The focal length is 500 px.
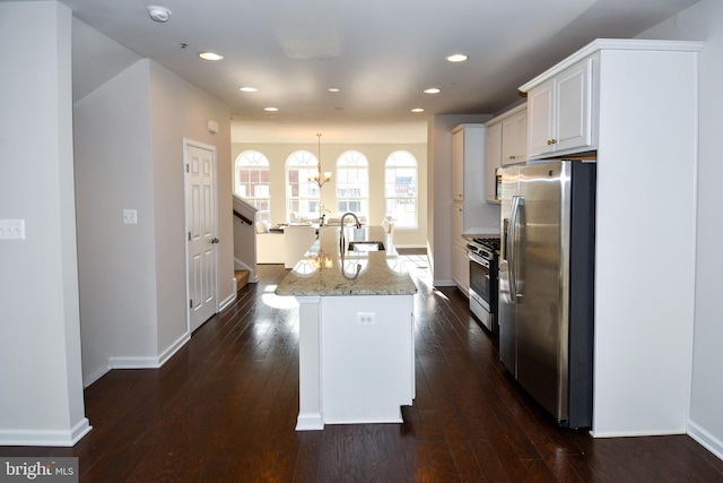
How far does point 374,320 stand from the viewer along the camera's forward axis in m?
3.12

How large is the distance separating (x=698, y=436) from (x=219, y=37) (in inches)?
159

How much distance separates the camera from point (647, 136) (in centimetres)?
288

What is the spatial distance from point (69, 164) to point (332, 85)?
2957 millimetres

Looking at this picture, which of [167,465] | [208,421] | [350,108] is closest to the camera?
[167,465]

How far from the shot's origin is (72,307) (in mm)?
3055

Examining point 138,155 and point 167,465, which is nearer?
point 167,465

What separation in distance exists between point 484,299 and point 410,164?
7.89 metres

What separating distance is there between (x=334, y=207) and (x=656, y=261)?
10080 mm

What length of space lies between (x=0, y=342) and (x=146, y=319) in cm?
130

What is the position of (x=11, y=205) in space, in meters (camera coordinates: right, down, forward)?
(-2.03, -0.21, 2.91)

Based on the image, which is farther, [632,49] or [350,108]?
[350,108]

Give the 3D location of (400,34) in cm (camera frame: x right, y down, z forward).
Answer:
(28, -150, 362)

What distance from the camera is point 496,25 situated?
344 cm

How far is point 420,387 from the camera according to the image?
375cm

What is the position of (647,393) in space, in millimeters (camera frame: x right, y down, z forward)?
(1708, 903, 2986)

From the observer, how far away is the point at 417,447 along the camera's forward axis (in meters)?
2.88

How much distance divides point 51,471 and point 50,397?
46 centimetres

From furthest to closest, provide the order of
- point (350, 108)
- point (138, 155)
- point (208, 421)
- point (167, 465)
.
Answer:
point (350, 108), point (138, 155), point (208, 421), point (167, 465)

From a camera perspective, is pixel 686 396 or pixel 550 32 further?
pixel 550 32

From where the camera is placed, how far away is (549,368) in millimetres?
3174

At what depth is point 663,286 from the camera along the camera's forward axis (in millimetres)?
2963

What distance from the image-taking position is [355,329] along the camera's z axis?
10.2 feet
